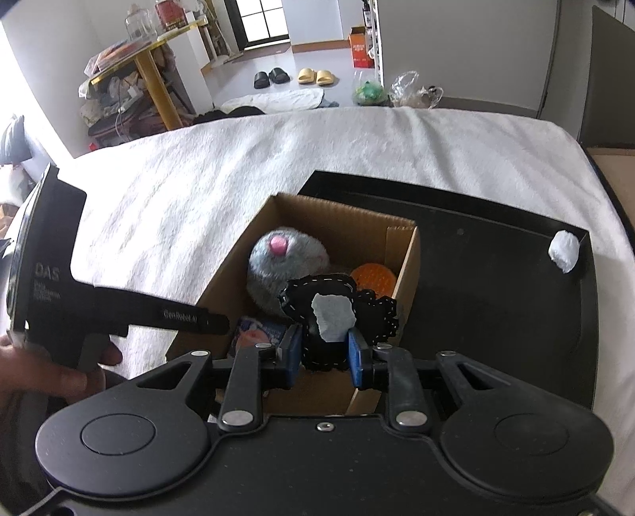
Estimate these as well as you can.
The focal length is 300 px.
i need the depth for the black felt toy at (337, 290)
[mm] Format: JSON Answer: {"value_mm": 134}
What's the distance to the point at (281, 428) from the camera position (mm)? Format: JSON Answer: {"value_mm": 55}
Between the black felt toy at (337, 290) and the point at (555, 297), what's the distance (mm)? Format: JSON Answer: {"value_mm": 292}
Is the point at (98, 306) nearer the camera than the point at (555, 297) is? Format: JSON Answer: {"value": true}
What's nearer the camera in this picture, the point at (127, 255) or the point at (312, 85)? Format: JSON Answer: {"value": "point at (127, 255)"}
Could you estimate how far the point at (439, 365) is from the camera (mm)? Format: JSON Answer: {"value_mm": 83}
